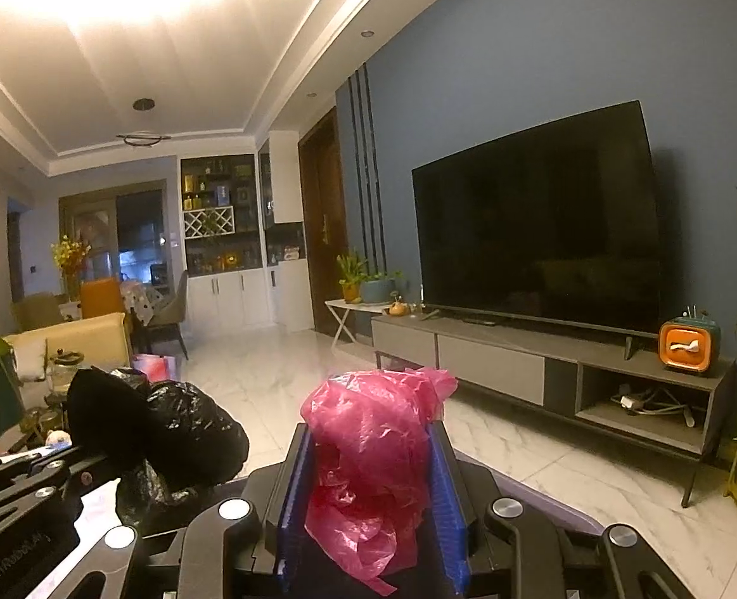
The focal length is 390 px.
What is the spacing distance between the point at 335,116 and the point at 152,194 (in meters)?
2.64

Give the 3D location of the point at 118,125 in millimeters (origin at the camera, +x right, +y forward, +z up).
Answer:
(-2776, 3438, 2040)

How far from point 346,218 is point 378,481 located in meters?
3.57

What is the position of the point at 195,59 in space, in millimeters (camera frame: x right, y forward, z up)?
(-1458, 2668, 2100)

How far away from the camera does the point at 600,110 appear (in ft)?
3.69

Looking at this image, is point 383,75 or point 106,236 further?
point 106,236

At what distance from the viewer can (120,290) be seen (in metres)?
2.75

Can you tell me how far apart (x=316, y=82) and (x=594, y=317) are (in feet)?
10.24

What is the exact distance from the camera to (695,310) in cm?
99.0

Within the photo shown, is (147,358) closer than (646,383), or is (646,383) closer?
(646,383)

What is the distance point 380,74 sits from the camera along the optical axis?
2.73m

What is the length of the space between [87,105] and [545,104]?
3894 mm

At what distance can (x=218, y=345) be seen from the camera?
4.06 meters

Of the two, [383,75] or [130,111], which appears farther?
[130,111]

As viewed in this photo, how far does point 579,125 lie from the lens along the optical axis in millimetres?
1230

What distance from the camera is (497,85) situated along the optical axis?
1740 mm

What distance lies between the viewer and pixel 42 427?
26.61 inches

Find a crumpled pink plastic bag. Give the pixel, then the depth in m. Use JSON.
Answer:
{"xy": [373, 433], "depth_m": 0.108}
